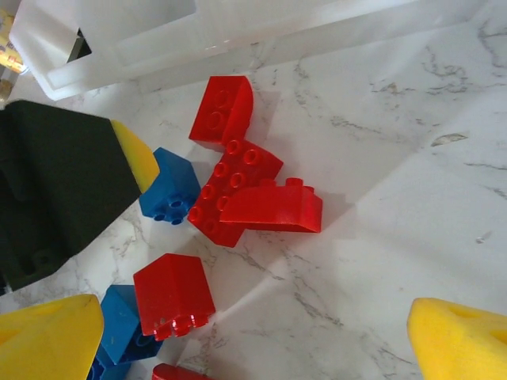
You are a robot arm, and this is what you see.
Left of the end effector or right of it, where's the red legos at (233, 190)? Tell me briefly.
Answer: Left, no doubt.
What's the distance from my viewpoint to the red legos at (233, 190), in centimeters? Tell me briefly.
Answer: 18.6 cm, roughly.
